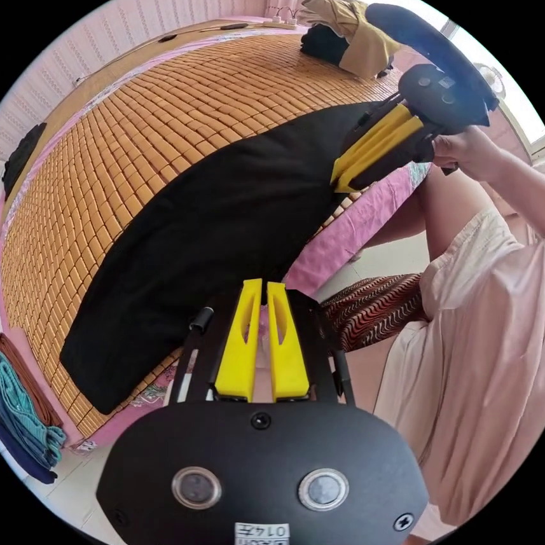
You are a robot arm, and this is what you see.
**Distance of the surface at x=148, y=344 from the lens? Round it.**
20 cm

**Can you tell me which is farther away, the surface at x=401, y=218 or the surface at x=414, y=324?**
The surface at x=401, y=218

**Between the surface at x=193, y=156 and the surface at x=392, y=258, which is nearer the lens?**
The surface at x=193, y=156

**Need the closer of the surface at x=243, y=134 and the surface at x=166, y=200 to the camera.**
The surface at x=166, y=200

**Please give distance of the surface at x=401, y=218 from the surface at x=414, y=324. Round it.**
40 cm

